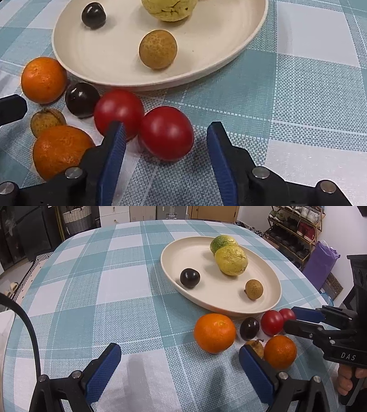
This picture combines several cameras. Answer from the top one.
Set the gripper width for the brown longan at column 158, row 49: how wide is it? Answer in centimeters. Format: JSON
Answer:
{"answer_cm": 2.7}
What's the camera's distance to the red tomato at column 167, row 132? Answer in centimeters. Format: JSON
Answer:
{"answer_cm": 11.7}
I need to know which is nearer the camera, the brown longan at column 158, row 49 or the dark plum at column 93, row 14. Format: JSON
Answer:
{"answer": "brown longan"}
